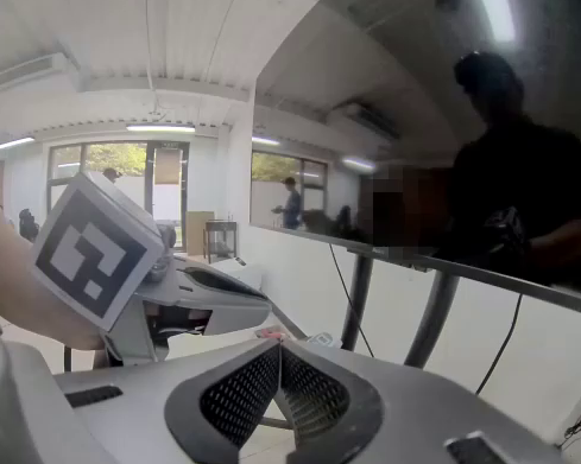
Q1. Pick the nearer of pixel [197, 170] and pixel [207, 114].
A1. pixel [207, 114]

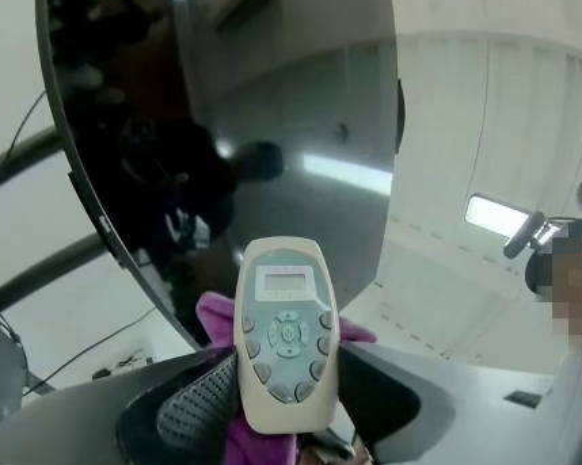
Q2. Pick the nearer of pixel [137, 301] and pixel [353, 244].
A2. pixel [353, 244]

